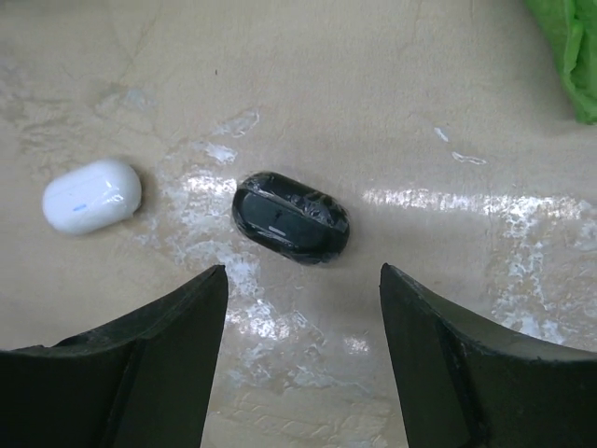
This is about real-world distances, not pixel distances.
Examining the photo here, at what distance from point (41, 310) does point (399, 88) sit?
28.0 centimetres

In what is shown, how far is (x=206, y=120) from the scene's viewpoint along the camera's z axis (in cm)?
22.7

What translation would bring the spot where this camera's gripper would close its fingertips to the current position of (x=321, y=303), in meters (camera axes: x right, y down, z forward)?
(0.010, 0.024, 0.059)

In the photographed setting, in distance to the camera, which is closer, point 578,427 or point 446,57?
point 578,427

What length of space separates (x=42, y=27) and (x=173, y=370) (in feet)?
0.959

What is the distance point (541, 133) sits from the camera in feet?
0.600

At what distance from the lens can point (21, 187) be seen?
26.3cm

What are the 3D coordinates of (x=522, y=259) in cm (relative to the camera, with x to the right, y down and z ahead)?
(11.0, 1.5, 18.4)

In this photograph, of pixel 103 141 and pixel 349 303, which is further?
pixel 103 141

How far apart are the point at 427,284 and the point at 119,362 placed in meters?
0.164

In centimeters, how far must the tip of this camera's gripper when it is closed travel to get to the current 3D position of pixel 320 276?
6.1

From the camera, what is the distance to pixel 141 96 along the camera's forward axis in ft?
0.784

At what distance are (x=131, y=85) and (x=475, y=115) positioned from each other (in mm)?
213

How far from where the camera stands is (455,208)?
19.2cm

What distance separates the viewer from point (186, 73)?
9.11 inches

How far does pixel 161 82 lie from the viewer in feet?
0.773

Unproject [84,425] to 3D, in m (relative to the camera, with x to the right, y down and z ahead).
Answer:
(-0.036, 0.031, 0.058)

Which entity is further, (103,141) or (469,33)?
(103,141)

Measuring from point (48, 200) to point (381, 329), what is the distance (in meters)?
0.218

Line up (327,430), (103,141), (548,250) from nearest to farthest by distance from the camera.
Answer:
(548,250) → (327,430) → (103,141)

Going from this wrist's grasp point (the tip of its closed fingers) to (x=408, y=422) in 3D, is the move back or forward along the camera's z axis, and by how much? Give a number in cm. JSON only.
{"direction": "back", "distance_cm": 4.1}

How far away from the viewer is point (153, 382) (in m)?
0.078

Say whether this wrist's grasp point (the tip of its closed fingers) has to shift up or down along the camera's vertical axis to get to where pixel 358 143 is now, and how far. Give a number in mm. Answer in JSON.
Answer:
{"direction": "up", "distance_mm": 66}

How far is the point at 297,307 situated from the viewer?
212 millimetres

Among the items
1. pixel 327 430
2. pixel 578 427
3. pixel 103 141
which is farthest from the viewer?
pixel 103 141

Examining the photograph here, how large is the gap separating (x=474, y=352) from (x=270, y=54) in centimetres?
20.5

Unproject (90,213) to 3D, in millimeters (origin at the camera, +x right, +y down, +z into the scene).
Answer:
(-131, -10, 221)
